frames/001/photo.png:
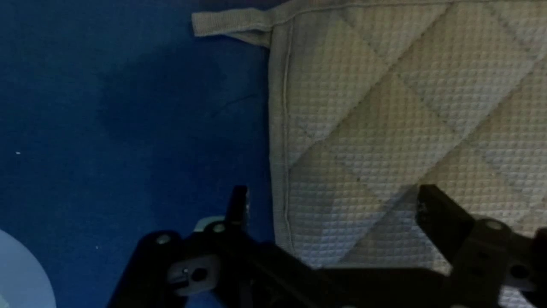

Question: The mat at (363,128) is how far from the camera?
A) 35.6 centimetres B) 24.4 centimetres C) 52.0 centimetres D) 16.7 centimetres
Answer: D)

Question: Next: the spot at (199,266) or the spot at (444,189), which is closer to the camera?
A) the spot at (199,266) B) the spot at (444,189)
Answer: A)

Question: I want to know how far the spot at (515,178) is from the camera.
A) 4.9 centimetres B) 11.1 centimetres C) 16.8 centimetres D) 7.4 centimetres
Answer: C)

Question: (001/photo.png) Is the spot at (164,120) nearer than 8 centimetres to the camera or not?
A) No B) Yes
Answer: A)

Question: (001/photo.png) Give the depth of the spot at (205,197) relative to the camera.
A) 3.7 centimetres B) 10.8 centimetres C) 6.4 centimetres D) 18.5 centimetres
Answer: D)

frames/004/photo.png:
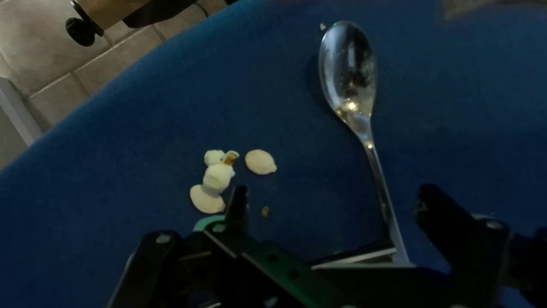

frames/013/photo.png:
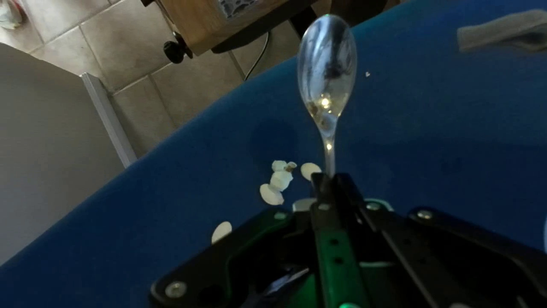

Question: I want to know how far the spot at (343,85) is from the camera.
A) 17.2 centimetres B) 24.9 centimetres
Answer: A)

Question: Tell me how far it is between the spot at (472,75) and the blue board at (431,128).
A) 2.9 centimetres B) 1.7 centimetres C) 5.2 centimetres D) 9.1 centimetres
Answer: C)

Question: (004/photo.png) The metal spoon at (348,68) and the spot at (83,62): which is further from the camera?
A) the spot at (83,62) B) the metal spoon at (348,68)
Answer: A)

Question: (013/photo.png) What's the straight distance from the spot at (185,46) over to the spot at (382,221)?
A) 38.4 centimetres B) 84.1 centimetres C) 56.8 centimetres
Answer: A)

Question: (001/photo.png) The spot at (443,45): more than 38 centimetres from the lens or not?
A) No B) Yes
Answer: A)

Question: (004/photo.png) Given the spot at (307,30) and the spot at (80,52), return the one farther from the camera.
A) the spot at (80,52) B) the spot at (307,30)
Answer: A)

